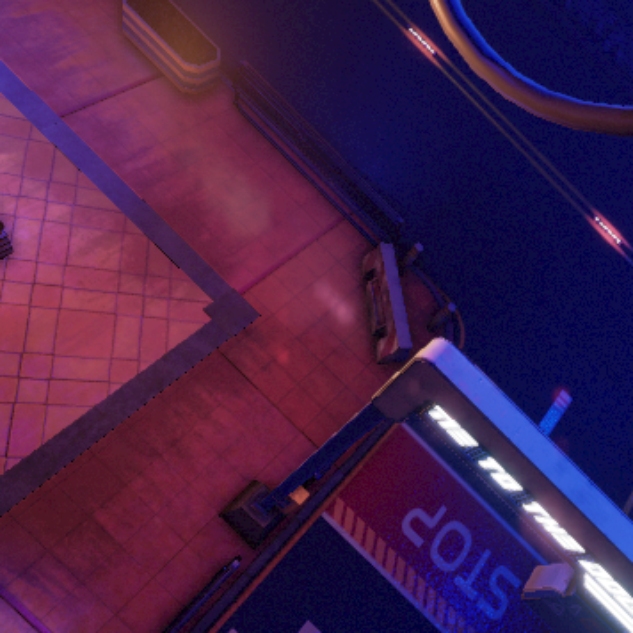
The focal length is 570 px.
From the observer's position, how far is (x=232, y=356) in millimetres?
11317

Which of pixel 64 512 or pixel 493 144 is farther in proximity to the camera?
pixel 493 144

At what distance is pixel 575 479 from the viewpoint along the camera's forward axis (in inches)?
145

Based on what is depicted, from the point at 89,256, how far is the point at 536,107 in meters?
9.20

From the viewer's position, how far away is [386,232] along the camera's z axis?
554 inches

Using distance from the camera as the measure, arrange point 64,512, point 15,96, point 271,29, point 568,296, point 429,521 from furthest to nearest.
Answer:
point 271,29 → point 568,296 → point 15,96 → point 429,521 → point 64,512

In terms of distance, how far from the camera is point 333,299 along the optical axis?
41.1ft

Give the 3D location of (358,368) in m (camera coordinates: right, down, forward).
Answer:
(0.94, 1.15, 11.93)

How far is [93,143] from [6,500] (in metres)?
7.12

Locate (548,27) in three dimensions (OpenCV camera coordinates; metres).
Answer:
(8.43, -10.26, 20.49)

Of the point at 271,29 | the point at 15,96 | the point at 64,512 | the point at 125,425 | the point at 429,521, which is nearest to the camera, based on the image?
the point at 64,512

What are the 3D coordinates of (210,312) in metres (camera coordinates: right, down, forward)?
(-1.96, -0.02, 11.59)

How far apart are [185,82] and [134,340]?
614cm

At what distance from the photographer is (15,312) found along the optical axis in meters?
10.7

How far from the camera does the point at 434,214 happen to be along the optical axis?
583 inches

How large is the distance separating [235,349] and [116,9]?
8578 mm

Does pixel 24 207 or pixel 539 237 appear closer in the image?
pixel 24 207

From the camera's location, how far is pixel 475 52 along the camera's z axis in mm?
4518

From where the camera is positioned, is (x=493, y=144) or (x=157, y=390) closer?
(x=157, y=390)

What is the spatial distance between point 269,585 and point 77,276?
21.5 ft

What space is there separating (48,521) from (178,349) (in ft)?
11.6

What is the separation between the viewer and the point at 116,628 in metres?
8.78

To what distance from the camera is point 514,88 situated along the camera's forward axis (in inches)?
174
